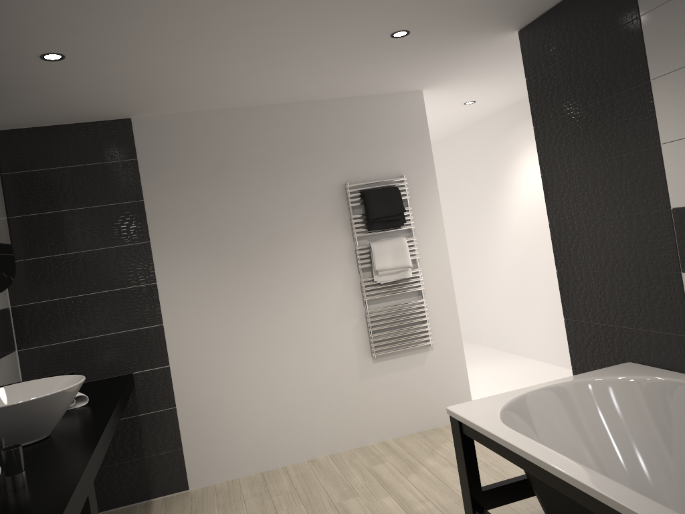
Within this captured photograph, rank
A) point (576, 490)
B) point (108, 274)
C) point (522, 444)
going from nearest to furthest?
point (576, 490) < point (522, 444) < point (108, 274)

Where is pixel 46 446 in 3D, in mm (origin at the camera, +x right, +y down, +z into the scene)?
(-1219, 858, 2442)

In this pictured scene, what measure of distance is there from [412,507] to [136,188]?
2.61 m

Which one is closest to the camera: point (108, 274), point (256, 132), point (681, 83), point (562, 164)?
point (681, 83)

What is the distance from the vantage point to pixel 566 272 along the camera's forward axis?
332cm

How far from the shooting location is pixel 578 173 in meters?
3.10

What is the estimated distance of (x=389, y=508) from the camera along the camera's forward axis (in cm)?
326

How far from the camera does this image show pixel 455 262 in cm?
743

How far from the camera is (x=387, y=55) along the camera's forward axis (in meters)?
3.50

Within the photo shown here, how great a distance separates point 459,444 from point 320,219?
2082 millimetres

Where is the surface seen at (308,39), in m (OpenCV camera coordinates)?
(-0.17, -1.01, 3.02)

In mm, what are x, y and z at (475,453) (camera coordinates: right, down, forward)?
(582, 947, 2600)

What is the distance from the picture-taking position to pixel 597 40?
2836mm

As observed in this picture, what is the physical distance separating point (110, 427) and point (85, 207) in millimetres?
1702

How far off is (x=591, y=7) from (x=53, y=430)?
319 cm

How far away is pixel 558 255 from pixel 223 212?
220cm

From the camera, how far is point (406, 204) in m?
4.45

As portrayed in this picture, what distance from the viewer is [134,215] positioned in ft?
13.0

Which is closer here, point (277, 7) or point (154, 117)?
point (277, 7)

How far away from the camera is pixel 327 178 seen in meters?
4.30

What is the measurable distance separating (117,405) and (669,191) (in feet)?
9.18

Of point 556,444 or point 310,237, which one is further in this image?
point 310,237

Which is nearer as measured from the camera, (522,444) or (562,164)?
(522,444)
